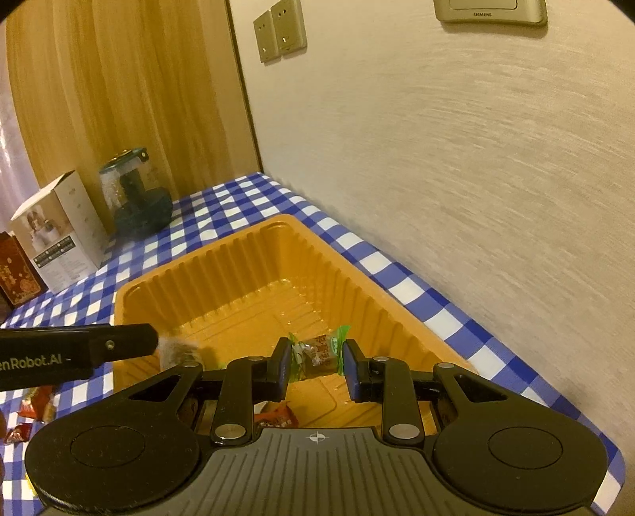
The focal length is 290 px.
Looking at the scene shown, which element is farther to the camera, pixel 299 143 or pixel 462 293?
pixel 299 143

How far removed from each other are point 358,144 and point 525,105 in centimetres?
20.7

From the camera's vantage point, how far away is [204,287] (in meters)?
0.31

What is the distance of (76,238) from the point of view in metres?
0.41

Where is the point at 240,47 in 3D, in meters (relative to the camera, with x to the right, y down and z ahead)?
(-0.155, -0.476, 0.478)

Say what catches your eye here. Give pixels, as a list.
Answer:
- dark red box (15,273)

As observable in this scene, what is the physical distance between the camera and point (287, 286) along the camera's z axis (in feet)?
1.10

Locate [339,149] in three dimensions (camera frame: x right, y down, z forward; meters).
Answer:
(0.031, -0.157, 0.355)

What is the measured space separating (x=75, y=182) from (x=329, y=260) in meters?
0.55

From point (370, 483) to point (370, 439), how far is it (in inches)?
0.50

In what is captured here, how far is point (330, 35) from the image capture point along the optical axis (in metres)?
0.25

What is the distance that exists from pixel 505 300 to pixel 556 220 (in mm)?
90

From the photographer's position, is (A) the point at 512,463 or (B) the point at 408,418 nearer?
(A) the point at 512,463

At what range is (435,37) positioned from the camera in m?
0.15

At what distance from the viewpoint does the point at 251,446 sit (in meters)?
0.05

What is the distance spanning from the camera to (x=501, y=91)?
13.7 cm

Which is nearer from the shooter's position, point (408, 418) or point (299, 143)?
point (408, 418)

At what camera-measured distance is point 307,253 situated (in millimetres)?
286
